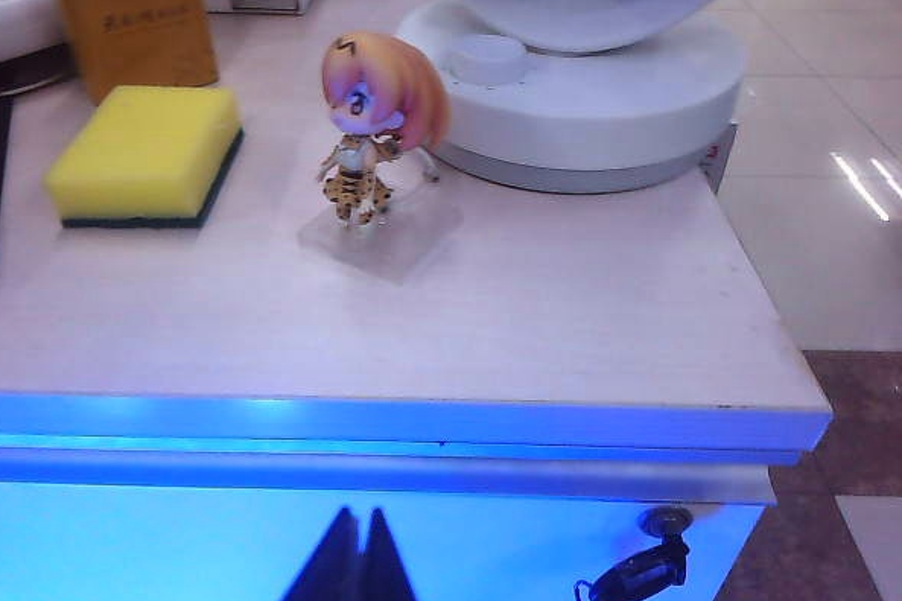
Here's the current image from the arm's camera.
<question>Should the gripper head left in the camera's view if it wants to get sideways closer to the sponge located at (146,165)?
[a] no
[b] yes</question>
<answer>b</answer>
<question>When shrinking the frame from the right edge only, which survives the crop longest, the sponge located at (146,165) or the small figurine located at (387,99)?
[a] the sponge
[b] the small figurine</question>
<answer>a</answer>
